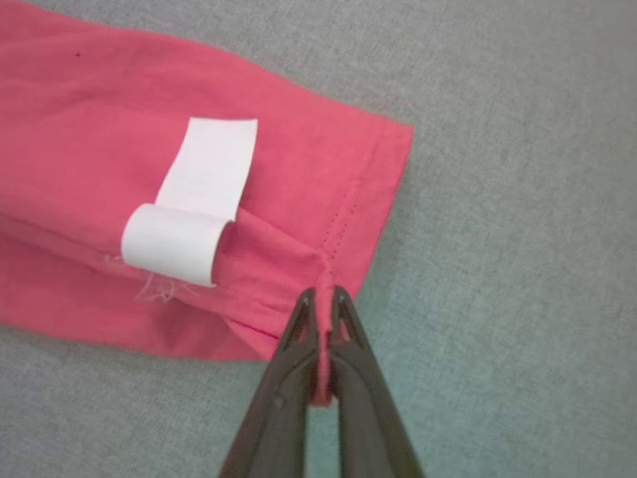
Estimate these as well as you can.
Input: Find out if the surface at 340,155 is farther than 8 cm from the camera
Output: yes
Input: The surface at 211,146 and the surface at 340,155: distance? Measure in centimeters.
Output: 5.0 cm
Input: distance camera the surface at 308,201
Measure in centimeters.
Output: 13.3 cm
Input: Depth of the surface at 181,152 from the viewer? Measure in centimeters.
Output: 12.3 cm
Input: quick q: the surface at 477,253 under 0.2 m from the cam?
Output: yes
